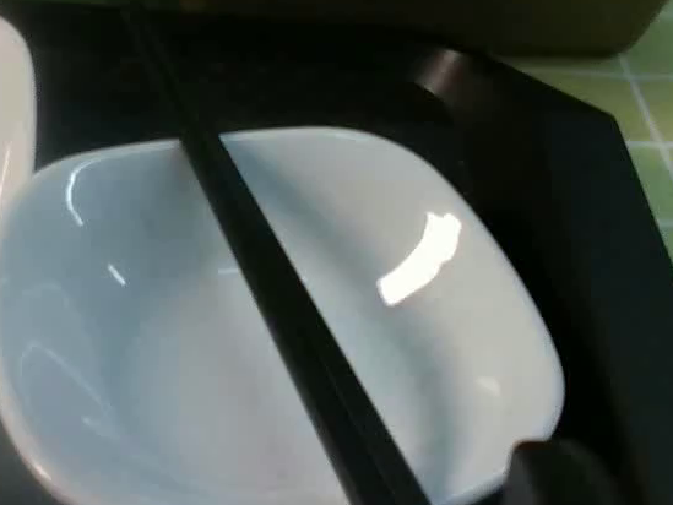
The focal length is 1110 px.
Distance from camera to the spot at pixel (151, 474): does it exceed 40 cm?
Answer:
No.
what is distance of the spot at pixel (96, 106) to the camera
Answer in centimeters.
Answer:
34.1 cm.
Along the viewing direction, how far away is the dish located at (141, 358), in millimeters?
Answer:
267 mm.
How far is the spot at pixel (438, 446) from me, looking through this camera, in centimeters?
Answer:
24.3 cm.
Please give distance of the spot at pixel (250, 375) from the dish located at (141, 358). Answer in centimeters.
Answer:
2.7 cm.
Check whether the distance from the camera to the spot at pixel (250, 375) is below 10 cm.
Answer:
No.
